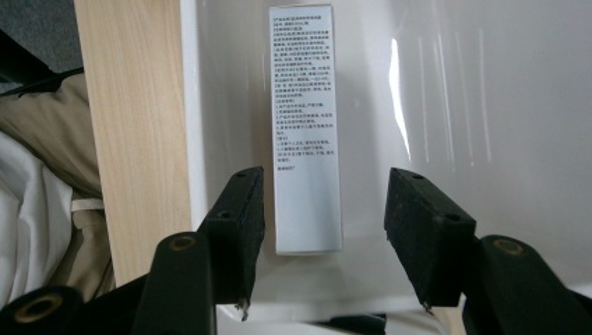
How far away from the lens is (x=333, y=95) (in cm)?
15.6

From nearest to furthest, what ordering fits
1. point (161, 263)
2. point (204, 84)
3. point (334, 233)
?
point (161, 263)
point (204, 84)
point (334, 233)

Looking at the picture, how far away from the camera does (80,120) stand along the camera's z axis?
0.344m

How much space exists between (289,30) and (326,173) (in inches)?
3.07

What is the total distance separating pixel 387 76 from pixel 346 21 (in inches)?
2.31

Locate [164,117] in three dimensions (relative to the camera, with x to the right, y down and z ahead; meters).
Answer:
(-0.114, -0.043, 0.263)

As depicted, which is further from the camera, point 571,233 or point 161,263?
point 571,233

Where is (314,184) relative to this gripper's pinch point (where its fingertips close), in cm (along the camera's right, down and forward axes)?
(0.1, 0.2, 4.2)

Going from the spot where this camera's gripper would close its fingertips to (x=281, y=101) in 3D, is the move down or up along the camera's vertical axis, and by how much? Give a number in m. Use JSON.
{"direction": "up", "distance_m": 0.041}

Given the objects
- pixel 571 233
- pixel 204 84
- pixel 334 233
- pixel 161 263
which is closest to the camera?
pixel 161 263

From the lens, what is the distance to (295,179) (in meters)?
0.155

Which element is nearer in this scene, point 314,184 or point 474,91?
point 314,184

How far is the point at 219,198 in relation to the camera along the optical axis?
8.2cm

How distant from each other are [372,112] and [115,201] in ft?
0.761

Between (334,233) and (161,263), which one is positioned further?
(334,233)

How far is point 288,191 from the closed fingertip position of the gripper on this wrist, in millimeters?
45

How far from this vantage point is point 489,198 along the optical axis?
0.247m

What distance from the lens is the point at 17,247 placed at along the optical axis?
296 millimetres

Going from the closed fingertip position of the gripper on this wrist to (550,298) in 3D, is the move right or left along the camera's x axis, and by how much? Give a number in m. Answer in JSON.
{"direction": "right", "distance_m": 0.036}

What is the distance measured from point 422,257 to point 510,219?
0.220m

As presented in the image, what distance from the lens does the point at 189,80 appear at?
0.126m

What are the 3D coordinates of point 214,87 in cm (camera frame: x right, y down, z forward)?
(-3.8, -3.7, 14.0)

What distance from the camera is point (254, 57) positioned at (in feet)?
0.867

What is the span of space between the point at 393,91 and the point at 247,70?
125 mm

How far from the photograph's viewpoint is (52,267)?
32.0 cm

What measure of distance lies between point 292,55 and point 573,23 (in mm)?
258

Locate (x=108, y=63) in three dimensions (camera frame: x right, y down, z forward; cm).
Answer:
(-16.7, -9.2, 26.8)
